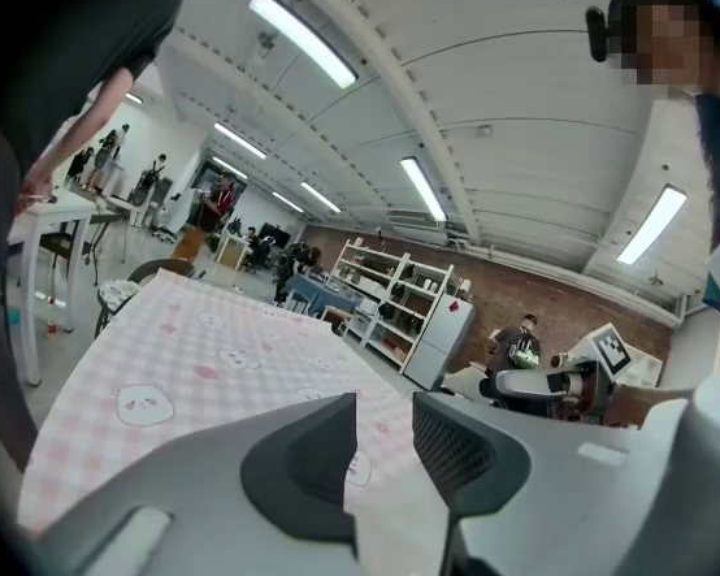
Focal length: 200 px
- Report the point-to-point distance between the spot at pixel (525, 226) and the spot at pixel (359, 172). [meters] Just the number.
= 2.91
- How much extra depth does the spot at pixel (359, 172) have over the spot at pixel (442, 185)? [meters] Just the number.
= 0.79
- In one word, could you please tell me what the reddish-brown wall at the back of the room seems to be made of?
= Brick
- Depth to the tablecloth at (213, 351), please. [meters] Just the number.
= 0.35
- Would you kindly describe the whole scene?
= A gripper with dark, angular fingers is in the foreground, beside a table covered in a pink and white checked cloth with cartoon animal faces. Behind it is a large, bright room with strip lights on a white ceiling, shelving and a pale cabinet against the far wall. Several people are standing or working around the room.
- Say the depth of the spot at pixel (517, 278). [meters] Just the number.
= 2.71
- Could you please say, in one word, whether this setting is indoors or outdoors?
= Indoors
